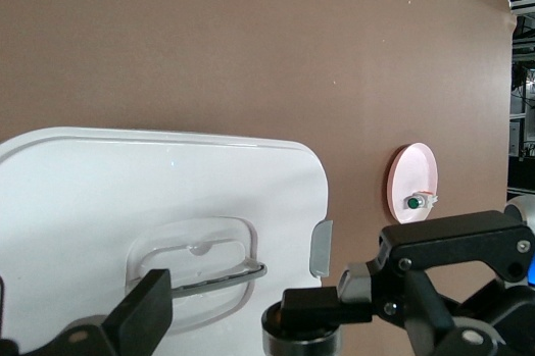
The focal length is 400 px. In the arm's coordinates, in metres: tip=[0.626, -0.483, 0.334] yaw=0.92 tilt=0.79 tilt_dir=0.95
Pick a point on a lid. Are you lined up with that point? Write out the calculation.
Lid: pixel (105, 211)
Spot straight below the gripper: (123, 218)
Gap right in the picture ≈ -0.012 m
Gap up in the picture ≈ 0.007 m
Picture right, in the arm's axes = (cos(yaw), sin(yaw)) = (cos(0.92), sin(0.92)) = (0.606, 0.796)
Picture up, in the arm's axes = (-sin(yaw), cos(yaw)) = (-0.796, 0.606)
Move = gap right · picture right + gap up · picture up = -0.012 · (0.606, 0.796) + 0.007 · (-0.796, 0.606) = (-0.013, -0.005) m
New position = tip + move = (0.626, -0.483) + (-0.013, -0.005) = (0.613, -0.488) m
Length of the move = √((-0.013)² + (-0.005)²) = 0.014 m
Lined up (within 0.02 m)? 0.014 < 0.02, so yes
